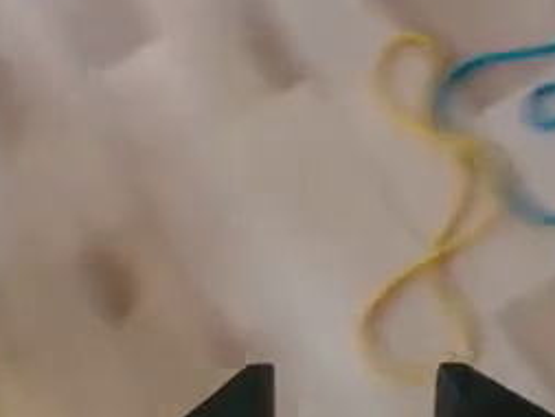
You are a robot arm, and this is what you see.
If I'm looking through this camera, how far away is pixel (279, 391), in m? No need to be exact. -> About 0.25 meters.
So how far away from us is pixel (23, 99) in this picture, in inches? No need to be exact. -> About 13 inches.
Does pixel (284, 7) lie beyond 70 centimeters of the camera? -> No.
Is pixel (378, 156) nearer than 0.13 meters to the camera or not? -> No.
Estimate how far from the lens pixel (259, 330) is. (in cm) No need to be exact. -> About 26 centimeters.
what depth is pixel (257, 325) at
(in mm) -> About 264 millimeters.
